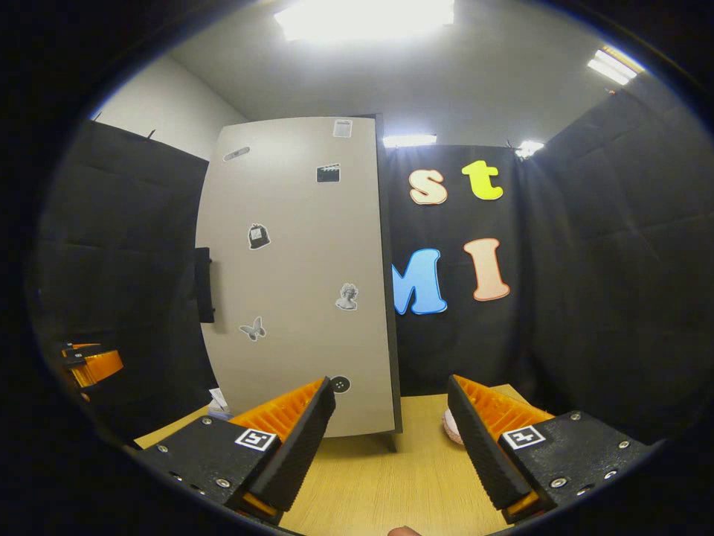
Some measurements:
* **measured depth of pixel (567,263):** 67 cm.
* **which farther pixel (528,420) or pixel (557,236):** Pixel (557,236).
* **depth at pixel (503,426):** 7 cm.
